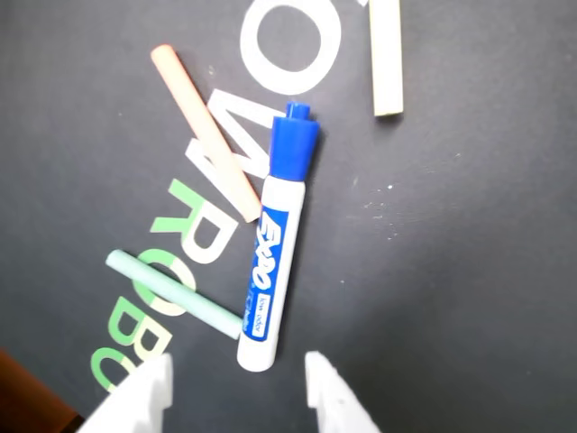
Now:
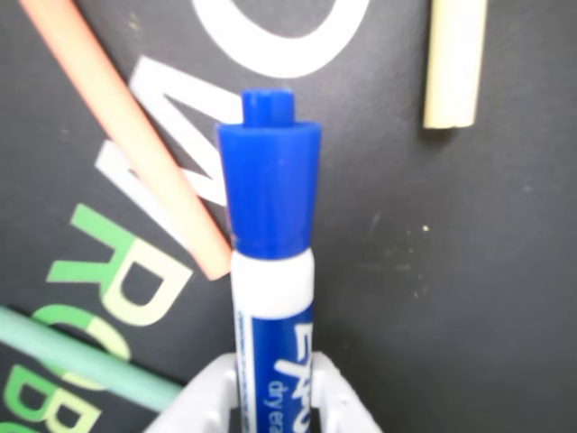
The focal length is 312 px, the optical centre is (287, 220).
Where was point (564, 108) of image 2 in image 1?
[474, 99]
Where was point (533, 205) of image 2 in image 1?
[464, 167]
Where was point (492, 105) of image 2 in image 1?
[422, 102]
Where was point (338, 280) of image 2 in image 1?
[333, 227]
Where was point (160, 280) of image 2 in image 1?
[218, 229]
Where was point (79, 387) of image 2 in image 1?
[161, 313]
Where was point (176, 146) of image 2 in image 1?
[231, 140]
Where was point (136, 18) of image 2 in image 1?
[212, 68]
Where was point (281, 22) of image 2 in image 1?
[290, 64]
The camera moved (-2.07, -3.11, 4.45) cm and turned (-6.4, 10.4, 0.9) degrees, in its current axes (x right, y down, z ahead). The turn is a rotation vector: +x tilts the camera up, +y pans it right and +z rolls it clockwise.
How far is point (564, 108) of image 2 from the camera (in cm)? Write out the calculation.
Same point in image 1: (474, 99)
Lens distortion: small
Corrected for the turn = (474, 99) rotated by (6.4, -10.4, -0.9) degrees = (409, 67)
Parallax in x = 409 − 564 = -155 px
Pixels from centre = 409 − 287 = 122 px
Depth = (focal length × move right − pixels from centre × move ahead) / parallax = (312 × (-2.07) − 122 × 4.45) / (-155) = (-645.84 − 542.9) / (-155) = -1188.74 / (-155) = 7.7 cm
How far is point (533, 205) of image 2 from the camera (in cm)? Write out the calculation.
Same point in image 1: (464, 167)
Lens distortion: small
Corrected for the turn = (464, 167) rotated by (6.4, -10.4, -0.9) degrees = (398, 134)
Parallax in x = 398 − 533 = -135 px
Pixels from centre = 398 − 287 = 111 px
Depth = (focal length × move right − pixels from centre × move ahead) / parallax = (312 × (-2.07) − 111 × 4.45) / (-135) = (-645.84 − 493.95) / (-135) = -1139.79 / (-135) = 8.4 cm
